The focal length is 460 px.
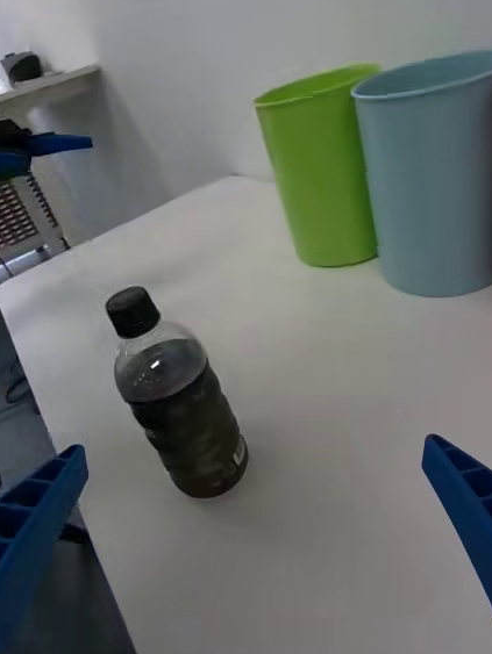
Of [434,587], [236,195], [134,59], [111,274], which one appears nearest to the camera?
[434,587]

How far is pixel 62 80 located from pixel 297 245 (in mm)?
1238

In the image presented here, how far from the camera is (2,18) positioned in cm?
193.9

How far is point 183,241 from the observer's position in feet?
2.797

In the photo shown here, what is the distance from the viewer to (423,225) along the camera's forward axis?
1.530ft

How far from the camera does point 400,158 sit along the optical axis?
1.435 ft

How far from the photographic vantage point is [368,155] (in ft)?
1.564

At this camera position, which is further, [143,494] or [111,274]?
[111,274]

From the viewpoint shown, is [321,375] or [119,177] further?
[119,177]

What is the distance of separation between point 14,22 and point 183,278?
6.045 feet

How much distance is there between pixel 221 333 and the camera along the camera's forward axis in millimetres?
566

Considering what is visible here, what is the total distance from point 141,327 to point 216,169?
95.0 centimetres

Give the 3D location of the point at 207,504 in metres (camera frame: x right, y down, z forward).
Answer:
(-0.031, 0.144, 0.371)

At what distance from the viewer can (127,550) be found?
357 millimetres

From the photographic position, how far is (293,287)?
1.998ft

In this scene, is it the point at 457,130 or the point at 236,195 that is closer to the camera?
the point at 457,130

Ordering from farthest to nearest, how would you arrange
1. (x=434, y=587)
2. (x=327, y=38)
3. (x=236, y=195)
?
(x=236, y=195)
(x=327, y=38)
(x=434, y=587)

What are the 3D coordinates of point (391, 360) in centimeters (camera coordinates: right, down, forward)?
(14.3, 3.3, 44.9)

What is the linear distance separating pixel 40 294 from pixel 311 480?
651 millimetres

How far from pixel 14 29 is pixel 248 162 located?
1.575 meters

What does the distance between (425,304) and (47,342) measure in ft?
1.705

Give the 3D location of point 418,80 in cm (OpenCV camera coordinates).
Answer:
(19.6, -28.1, 51.0)

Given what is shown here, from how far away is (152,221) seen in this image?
3.250 feet
